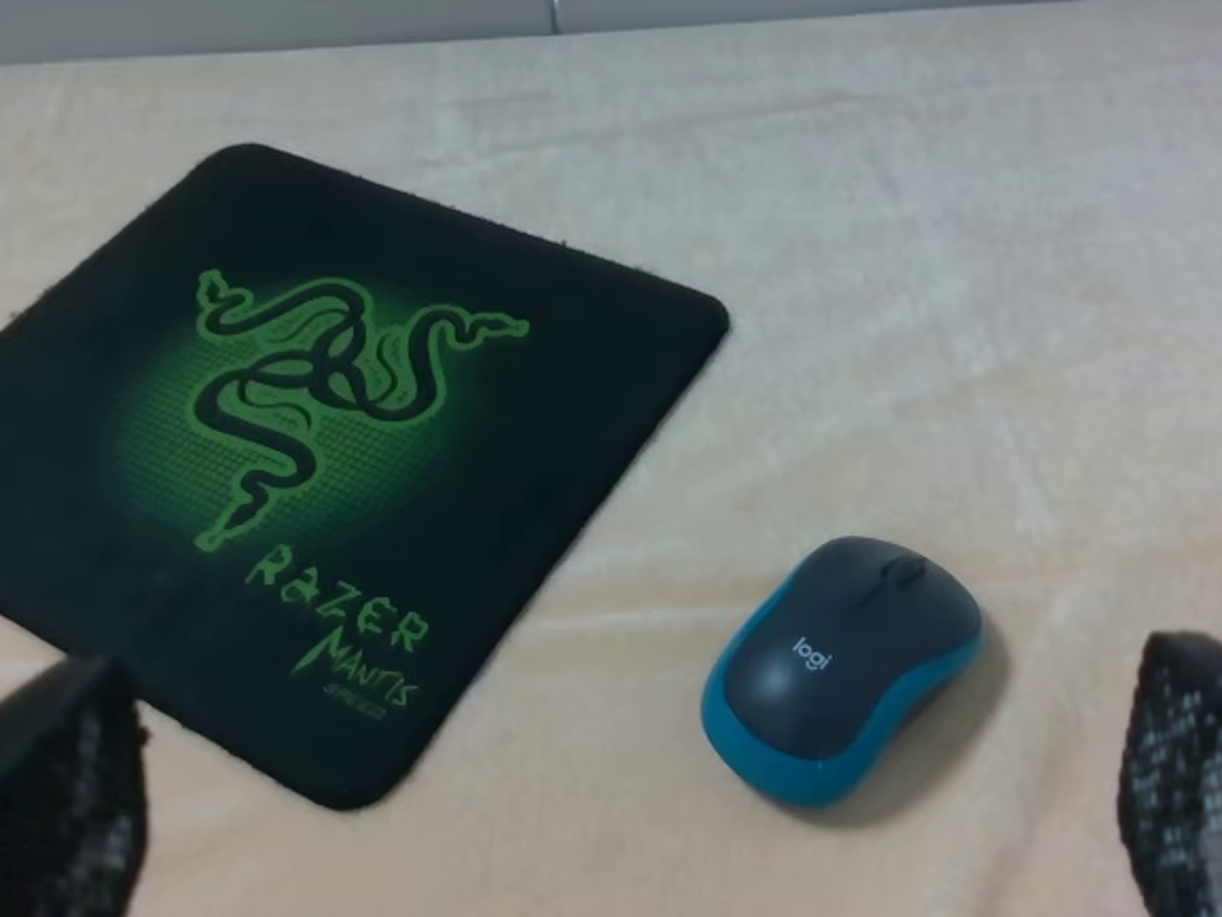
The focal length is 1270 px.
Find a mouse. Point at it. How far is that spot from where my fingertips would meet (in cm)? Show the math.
Where the fingertips would meet: pixel (631, 742), depth: about 12.0 cm
Mouse: pixel (869, 630), depth: about 37.5 cm
Ahead = object depth - fingertip depth = 37.5 - 12.0 = 25.5 cm
Right of the fingertips: about 8.0 cm
Down from the fingertips: about 3.2 cm
Straight-line distance = sqrt(ahead^2 + right^2 + down^2) = sqrt(25.5^2 + 8.0^2 + 3.2^2) = 26.9 cm
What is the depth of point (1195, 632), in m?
0.404
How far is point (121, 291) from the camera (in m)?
0.572
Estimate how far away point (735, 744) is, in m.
0.376
